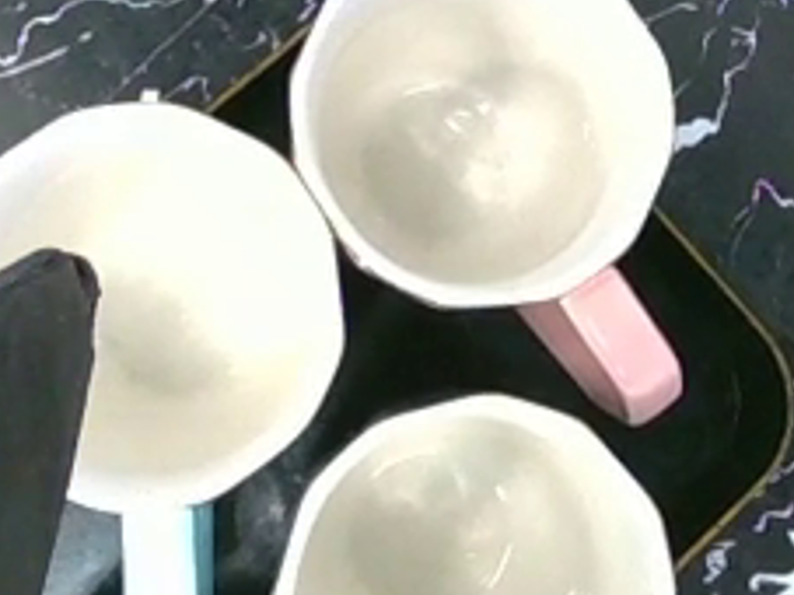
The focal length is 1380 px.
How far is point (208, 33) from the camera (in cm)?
40.4
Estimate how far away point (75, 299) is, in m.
0.14
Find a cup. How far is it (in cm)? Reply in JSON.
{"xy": [480, 85], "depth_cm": 33.2}
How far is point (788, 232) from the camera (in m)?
0.42
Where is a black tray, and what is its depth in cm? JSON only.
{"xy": [708, 453], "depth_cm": 40.1}
